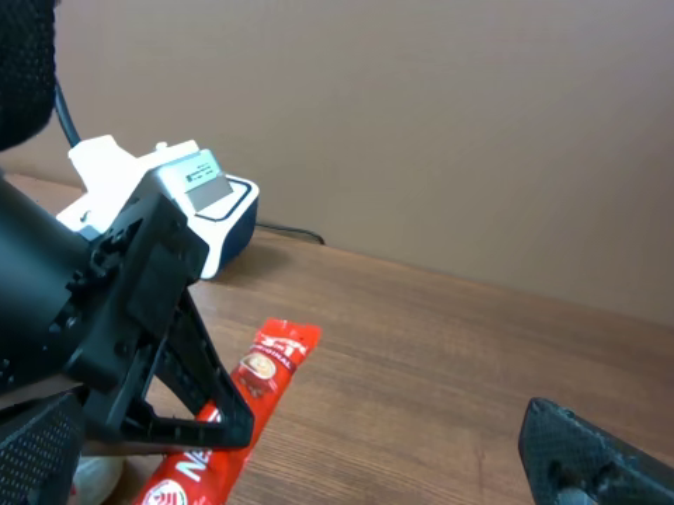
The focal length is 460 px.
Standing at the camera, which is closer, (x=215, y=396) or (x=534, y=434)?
(x=534, y=434)

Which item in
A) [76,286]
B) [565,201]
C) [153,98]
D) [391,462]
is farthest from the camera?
[153,98]

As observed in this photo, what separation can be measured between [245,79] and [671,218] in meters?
0.545

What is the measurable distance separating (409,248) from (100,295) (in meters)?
0.546

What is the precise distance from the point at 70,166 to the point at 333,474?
0.633m

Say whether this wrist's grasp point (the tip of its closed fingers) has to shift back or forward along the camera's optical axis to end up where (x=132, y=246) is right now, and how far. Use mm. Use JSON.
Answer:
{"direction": "forward", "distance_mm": 34}

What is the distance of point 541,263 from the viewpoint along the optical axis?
0.613 meters

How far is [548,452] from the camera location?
0.088 m

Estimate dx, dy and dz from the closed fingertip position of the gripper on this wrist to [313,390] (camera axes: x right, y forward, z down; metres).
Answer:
(-0.012, 0.286, 0.081)

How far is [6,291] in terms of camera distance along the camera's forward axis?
113mm

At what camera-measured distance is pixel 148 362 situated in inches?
5.29

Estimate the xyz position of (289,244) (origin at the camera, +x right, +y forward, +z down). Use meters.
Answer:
(-0.067, 0.636, -0.011)

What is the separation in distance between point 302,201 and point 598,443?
0.582 meters

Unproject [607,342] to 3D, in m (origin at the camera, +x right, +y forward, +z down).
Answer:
(0.308, 0.543, 0.103)

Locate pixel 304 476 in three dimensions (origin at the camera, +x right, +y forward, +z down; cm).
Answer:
(-2.3, 30.4, 15.0)

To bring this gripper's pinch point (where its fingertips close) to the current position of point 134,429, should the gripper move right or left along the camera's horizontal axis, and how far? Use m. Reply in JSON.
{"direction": "left", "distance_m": 0.051}

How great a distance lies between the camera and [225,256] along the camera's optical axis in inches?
20.36

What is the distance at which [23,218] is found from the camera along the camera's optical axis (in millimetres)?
122

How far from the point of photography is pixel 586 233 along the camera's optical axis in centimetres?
58.7

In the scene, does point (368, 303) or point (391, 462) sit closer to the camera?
point (391, 462)

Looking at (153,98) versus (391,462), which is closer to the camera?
(391,462)

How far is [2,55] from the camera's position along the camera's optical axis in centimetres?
9.6

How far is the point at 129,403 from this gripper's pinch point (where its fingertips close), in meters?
0.061

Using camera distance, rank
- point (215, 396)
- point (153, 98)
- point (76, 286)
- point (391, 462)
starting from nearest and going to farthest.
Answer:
1. point (76, 286)
2. point (215, 396)
3. point (391, 462)
4. point (153, 98)

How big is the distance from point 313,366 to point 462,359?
0.503 ft

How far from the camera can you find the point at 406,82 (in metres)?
0.552

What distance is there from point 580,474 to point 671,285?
0.636 metres
